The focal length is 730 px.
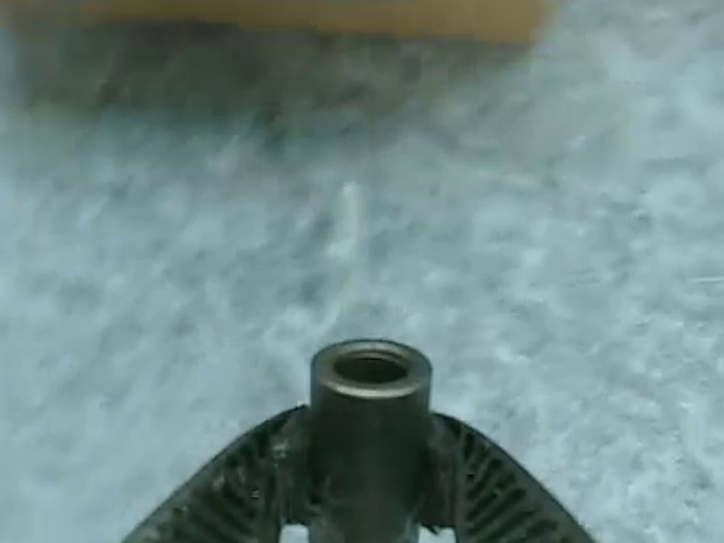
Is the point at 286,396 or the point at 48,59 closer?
the point at 286,396

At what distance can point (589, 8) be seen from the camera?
0.607 ft

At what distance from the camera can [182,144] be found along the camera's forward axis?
199mm

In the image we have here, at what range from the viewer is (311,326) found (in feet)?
0.61

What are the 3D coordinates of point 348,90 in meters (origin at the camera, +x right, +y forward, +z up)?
(-0.003, 0.193, 0.047)

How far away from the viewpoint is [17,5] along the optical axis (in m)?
0.20

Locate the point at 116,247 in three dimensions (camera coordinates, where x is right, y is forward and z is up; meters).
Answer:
(-0.064, 0.199, 0.006)

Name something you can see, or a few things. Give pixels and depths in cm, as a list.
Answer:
- black sleeve (368,475): 10.5 cm

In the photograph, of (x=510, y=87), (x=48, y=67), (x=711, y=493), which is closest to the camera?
(x=711, y=493)

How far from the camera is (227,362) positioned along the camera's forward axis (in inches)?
7.48

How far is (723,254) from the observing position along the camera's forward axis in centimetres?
17.1

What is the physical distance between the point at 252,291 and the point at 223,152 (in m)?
0.04

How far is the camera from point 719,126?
176 millimetres

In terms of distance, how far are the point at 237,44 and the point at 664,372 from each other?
137 millimetres

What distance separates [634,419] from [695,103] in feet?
0.26

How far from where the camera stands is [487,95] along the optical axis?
0.613 ft

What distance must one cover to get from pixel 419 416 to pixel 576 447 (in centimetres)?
8.1

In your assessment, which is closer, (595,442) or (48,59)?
(595,442)
